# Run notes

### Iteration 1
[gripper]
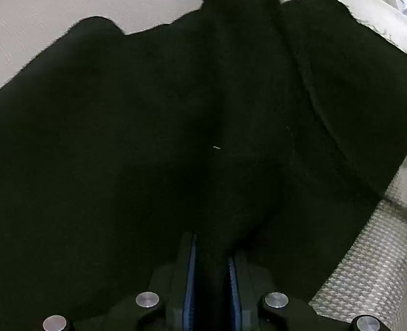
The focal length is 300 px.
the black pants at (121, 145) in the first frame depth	137 mm
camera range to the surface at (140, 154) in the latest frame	136 mm

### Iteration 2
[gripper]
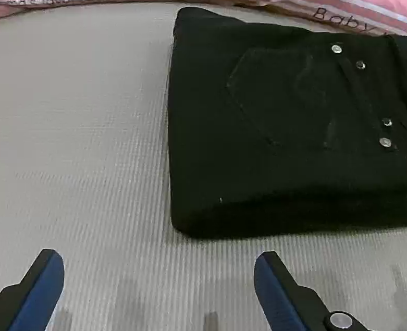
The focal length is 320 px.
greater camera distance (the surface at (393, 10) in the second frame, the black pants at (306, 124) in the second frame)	The surface at (393, 10) in the second frame
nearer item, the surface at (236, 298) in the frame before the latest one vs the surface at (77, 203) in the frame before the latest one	The surface at (236, 298) in the frame before the latest one
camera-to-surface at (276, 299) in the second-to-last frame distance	72 mm
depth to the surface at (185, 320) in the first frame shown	67 mm
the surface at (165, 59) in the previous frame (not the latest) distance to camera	175 mm
